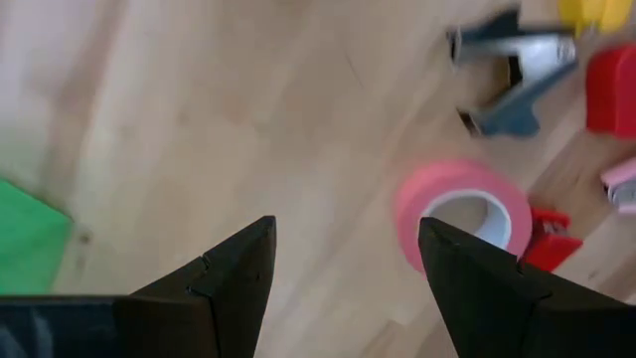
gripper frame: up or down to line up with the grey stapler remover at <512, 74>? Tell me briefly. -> You'd move up.
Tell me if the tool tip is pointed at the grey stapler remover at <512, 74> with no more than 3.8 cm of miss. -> Nope.
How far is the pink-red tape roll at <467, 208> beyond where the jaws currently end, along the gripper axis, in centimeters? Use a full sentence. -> The approach-axis offset between the TCP and the pink-red tape roll at <467, 208> is 6.0 cm.
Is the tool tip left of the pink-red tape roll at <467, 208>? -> Yep.
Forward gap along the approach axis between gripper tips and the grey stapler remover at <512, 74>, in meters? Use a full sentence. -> The grey stapler remover at <512, 74> lies ahead of the gripper tips, along the gripper axis, by 0.056 m.
